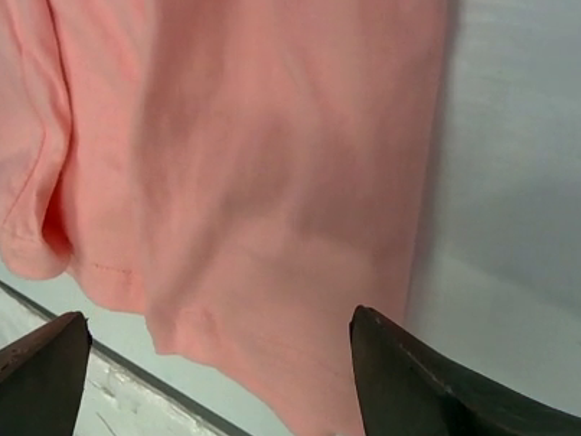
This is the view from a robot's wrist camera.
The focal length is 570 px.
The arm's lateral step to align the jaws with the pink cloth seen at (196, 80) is 0.9 cm to the left.
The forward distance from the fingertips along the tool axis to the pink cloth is 8.3 cm.
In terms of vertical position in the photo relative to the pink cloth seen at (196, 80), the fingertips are further down.
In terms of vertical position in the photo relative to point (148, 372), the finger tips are further up.
